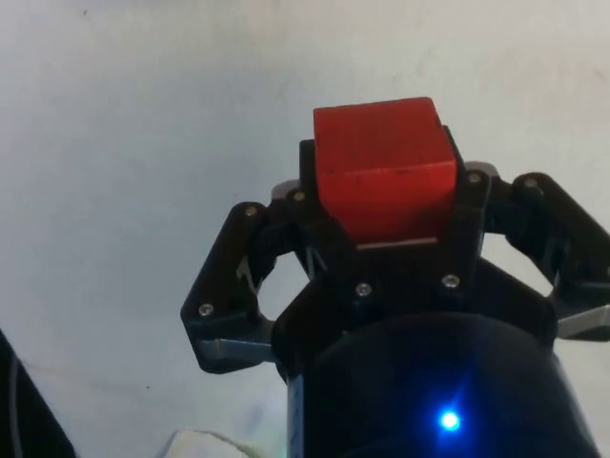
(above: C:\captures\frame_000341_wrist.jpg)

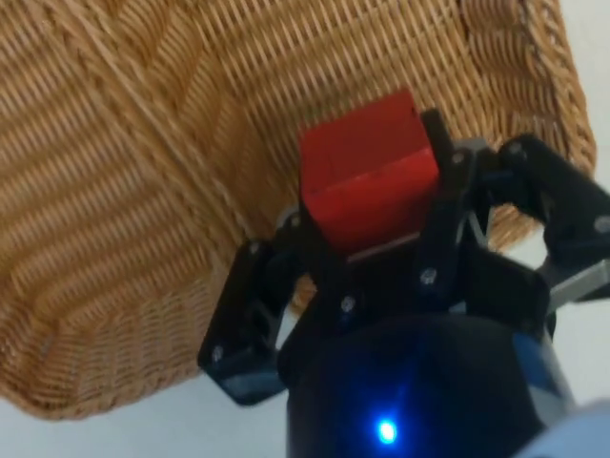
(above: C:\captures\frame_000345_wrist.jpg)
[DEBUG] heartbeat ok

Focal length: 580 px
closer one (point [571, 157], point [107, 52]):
Point [107, 52]
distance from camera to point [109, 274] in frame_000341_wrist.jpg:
53.8 cm
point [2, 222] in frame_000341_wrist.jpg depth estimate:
49.7 cm
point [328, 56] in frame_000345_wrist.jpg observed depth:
32.2 cm
